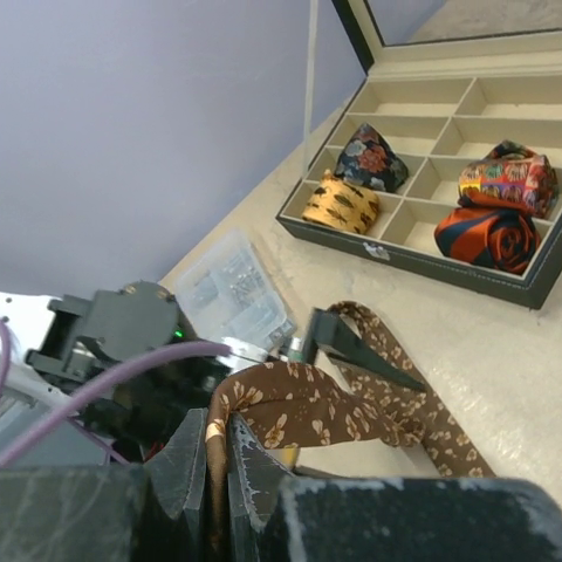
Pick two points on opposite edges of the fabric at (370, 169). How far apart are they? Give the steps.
Actual span ≈ 6.1 cm
Endpoints: (361, 185), (388, 144)
Span in the image = √((388 − 361)² + (185 − 144)²) = 49 px
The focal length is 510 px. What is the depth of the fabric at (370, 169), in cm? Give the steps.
Distance = focal length × actual span ÷ span in the image = 510 × 6.1 ÷ 49 = 63.5 cm
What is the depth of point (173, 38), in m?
0.696
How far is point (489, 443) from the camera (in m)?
0.441
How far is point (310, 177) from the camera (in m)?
0.702
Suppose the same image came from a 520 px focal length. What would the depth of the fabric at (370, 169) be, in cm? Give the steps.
Distance = focal length × actual span ÷ span in the image = 520 × 6.1 ÷ 49 = 64.7 cm
